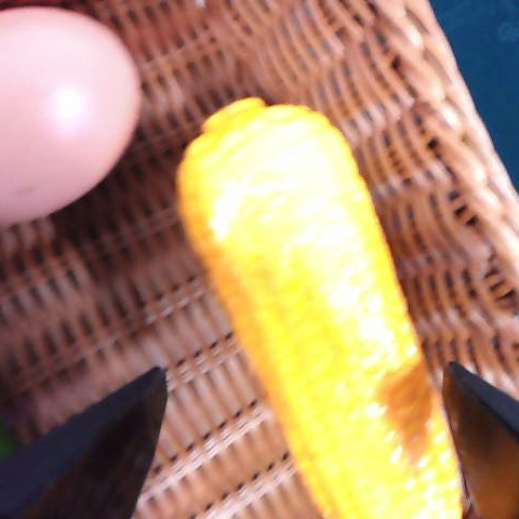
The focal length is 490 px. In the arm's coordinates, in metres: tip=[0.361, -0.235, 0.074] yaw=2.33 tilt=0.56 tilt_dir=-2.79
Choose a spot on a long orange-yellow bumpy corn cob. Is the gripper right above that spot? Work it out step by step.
Long orange-yellow bumpy corn cob: at (315, 336)
Going straight down, the gripper lands at: (310, 378)
Offset right in the picture ≈ 0.000 m
Offset up in the picture ≈ 0.010 m
Picture right, in the arm's axes = (cos(yaw), sin(yaw)) = (cos(2.33), sin(2.33)) = (-0.688, 0.725)
Picture up, in the arm's axes = (-sin(yaw), cos(yaw)) = (-0.725, -0.688)
Move = offset right * picture right + offset up * picture up = 0.000 * (-0.688, 0.725) + 0.010 * (-0.725, -0.688) = (-0.007, -0.007) m
Goal = tip + move = (0.361, -0.235) + (-0.007, -0.007) = (0.354, -0.242) m
Distance to move = sqrt((-0.007)^2 + (-0.007)^2) = 0.010 m
Lined up (within 0.02 m)? 0.010 < 0.02, so yes
